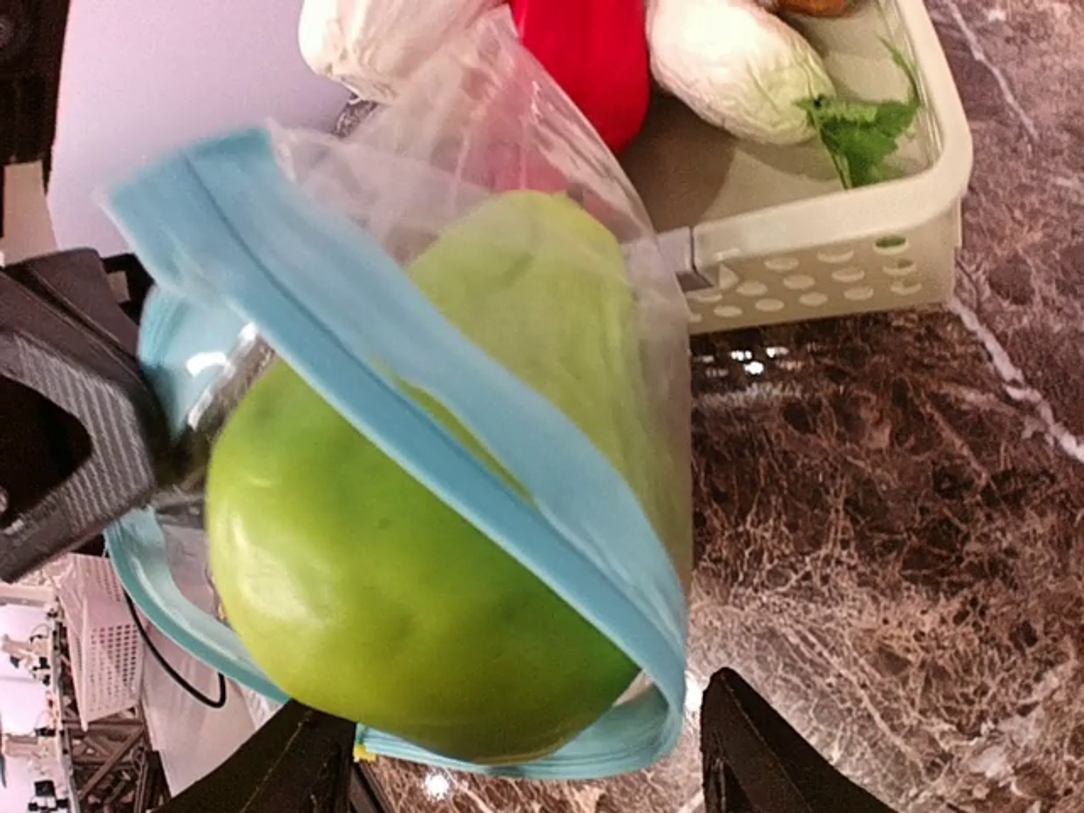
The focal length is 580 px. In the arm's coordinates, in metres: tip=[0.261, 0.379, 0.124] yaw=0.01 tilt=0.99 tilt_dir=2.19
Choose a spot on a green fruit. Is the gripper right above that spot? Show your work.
Green fruit: at (366, 597)
Going straight down, the gripper lands at: (750, 639)
Offset right in the picture ~ 0.016 m (as if seen from straight overhead; perspective puts the point's pixel left of the landing spot)
Offset up in the picture ~ 0.019 m
Picture right, in the arm's axes = (cos(yaw), sin(yaw)) = (cos(0.01), sin(0.01)) = (1.000, 0.010)
Picture up, in the arm's axes = (-sin(yaw), cos(yaw)) = (-0.010, 1.000)
Move = offset right * picture right + offset up * picture up = 0.016 * (1.000, 0.010) + 0.019 * (-0.010, 1.000) = (0.016, 0.019) m
New position = tip + move = (0.261, 0.379) + (0.016, 0.019) = (0.277, 0.398) m
Length of the move = sqrt(0.016**2 + 0.019**2) = 0.025 m
Lined up (within 0.02 m)? 0.025 >= 0.02, so no
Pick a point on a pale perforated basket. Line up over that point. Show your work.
Pale perforated basket: at (769, 244)
Going straight down, the gripper lands at: (750, 639)
Offset right in the picture ~ 0.045 m
Offset up in the picture ~ 0.086 m
Picture right, in the arm's axes = (cos(yaw), sin(yaw)) = (cos(0.01), sin(0.01)) = (1.000, 0.010)
Picture up, in the arm's axes = (-sin(yaw), cos(yaw)) = (-0.010, 1.000)
Move = offset right * picture right + offset up * picture up = 0.045 * (1.000, 0.010) + 0.086 * (-0.010, 1.000) = (0.044, 0.086) m
New position = tip + move = (0.261, 0.379) + (0.044, 0.086) = (0.305, 0.465) m
Length of the move = sqrt(0.044**2 + 0.086**2) = 0.097 m
Already lined up (within 0.02 m)? 0.097 >= 0.02, so no
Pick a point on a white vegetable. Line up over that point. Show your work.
White vegetable: at (729, 58)
Going straight down, the gripper lands at: (750, 639)
Offset right in the picture ~ 0.041 m (as if seen from straight overhead; perspective puts the point's pixel left of the landing spot)
Offset up in the picture ~ 0.182 m
Picture right, in the arm's axes = (cos(yaw), sin(yaw)) = (cos(0.01), sin(0.01)) = (1.000, 0.010)
Picture up, in the arm's axes = (-sin(yaw), cos(yaw)) = (-0.010, 1.000)
Move = offset right * picture right + offset up * picture up = 0.041 * (1.000, 0.010) + 0.182 * (-0.010, 1.000) = (0.039, 0.182) m
New position = tip + move = (0.261, 0.379) + (0.039, 0.182) = (0.300, 0.561) m
Length of the move = sqrt(0.039**2 + 0.182**2) = 0.186 m
Already lined up (within 0.02 m)? 0.186 >= 0.02, so no
